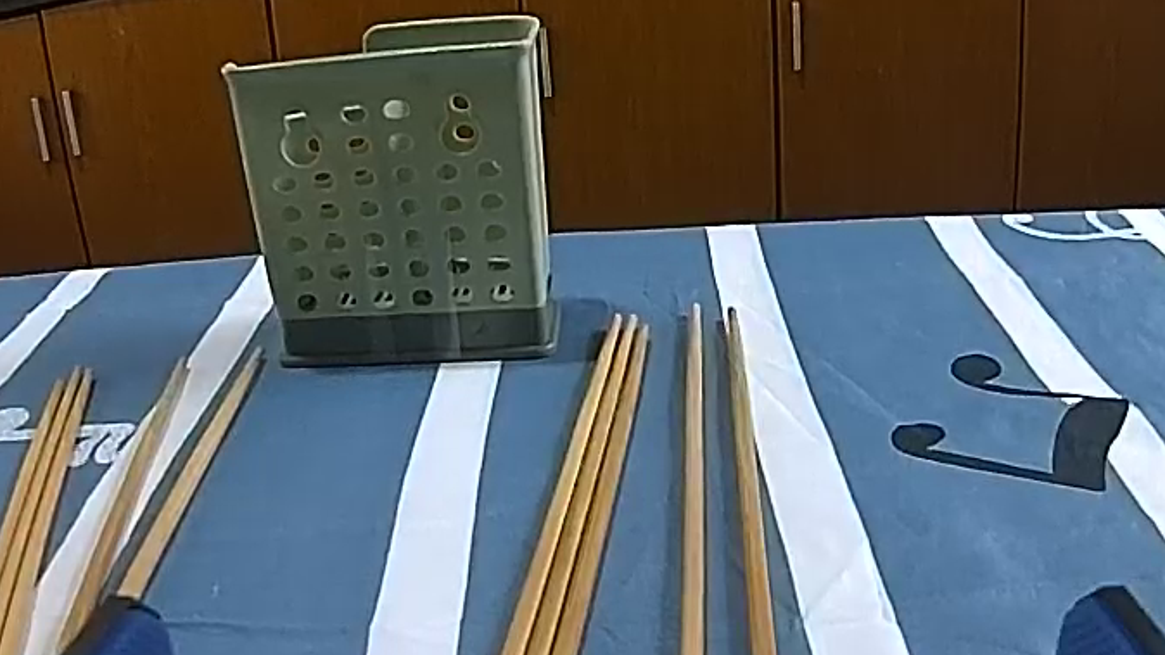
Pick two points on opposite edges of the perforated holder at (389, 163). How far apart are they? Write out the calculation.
True span ≈ 13.0 cm
Opposite edges: (252, 199), (544, 184)
Span in the image = √((544 - 252)² + (199 - 184)²) = 292 px
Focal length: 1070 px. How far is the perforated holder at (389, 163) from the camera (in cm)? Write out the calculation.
Distance from the camera = focal length × true span / span in the image = 1070 × 13.0 / 292 = 47.6 cm
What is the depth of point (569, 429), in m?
0.419
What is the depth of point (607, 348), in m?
0.469
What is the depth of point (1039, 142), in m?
1.680
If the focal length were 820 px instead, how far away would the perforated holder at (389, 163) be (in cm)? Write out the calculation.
Distance from the camera = focal length × true span / span in the image = 820 × 13.0 / 292 = 36.5 cm
